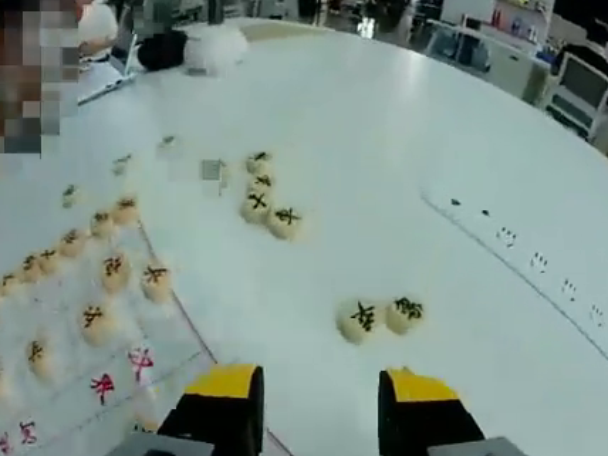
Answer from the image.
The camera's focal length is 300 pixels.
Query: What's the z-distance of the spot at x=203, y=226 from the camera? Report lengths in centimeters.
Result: 23.5 centimeters
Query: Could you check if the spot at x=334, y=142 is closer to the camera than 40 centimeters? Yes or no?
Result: Yes
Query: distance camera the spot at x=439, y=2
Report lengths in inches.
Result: 131.9 inches
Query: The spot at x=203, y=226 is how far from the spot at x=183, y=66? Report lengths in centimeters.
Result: 54.2 centimeters
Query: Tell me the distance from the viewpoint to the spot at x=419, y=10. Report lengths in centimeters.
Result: 364.6 centimeters
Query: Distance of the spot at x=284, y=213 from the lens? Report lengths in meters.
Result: 0.231 meters
